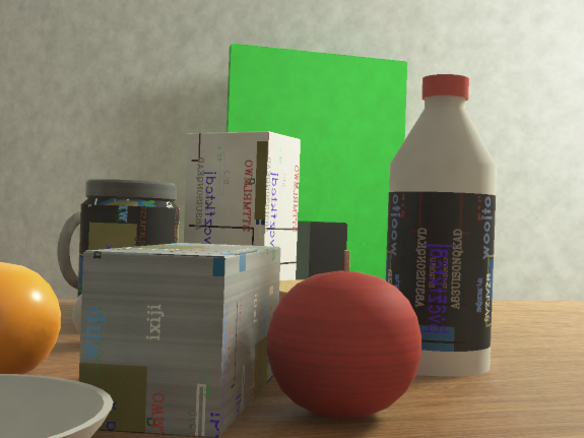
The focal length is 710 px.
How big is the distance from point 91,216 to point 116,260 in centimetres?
27.3

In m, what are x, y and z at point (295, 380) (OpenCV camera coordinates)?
(0.001, 0.070, 0.311)

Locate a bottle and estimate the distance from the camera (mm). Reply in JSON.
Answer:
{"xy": [445, 231], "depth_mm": 423}

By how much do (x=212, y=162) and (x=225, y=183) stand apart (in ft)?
0.085

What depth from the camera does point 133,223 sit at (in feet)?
1.828

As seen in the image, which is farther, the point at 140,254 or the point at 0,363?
the point at 0,363

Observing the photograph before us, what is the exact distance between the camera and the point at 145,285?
301 millimetres

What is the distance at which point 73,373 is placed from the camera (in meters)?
0.412

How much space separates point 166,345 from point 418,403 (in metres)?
0.136

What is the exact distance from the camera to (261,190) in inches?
26.35

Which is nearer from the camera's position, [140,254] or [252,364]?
[140,254]

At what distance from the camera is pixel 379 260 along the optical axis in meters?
2.659

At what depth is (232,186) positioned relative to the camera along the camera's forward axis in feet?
2.248

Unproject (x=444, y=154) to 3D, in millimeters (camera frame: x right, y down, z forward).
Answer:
(92, -39, 426)

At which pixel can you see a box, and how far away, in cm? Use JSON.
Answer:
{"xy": [244, 192], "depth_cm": 67.8}

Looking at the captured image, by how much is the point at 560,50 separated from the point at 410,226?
224.6cm

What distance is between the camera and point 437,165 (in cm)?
42.4

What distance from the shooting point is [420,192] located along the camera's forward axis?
42.8 centimetres

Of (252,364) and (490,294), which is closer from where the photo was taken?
(252,364)
